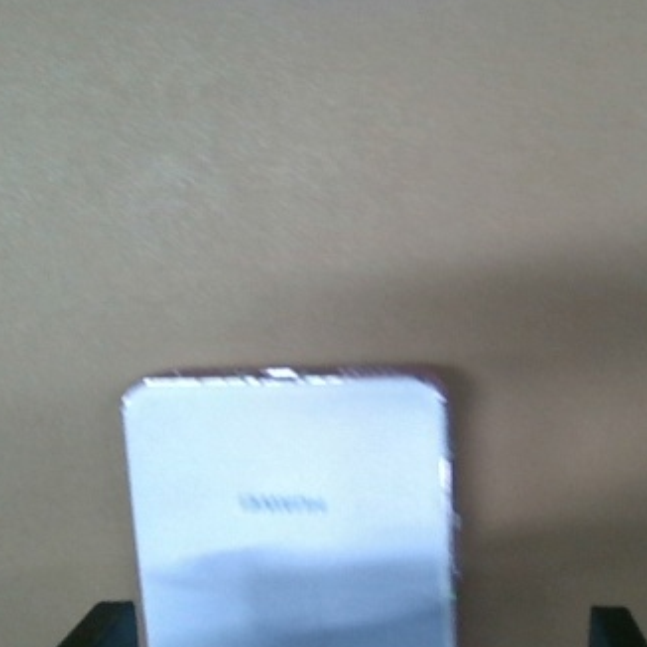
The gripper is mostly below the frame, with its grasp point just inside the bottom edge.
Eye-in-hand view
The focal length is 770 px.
1. whats the distance to the phone at pixel (294, 542) from the gripper fingers
A) 105 millimeters B) 27 millimeters C) 14 millimeters D) 54 millimeters
B
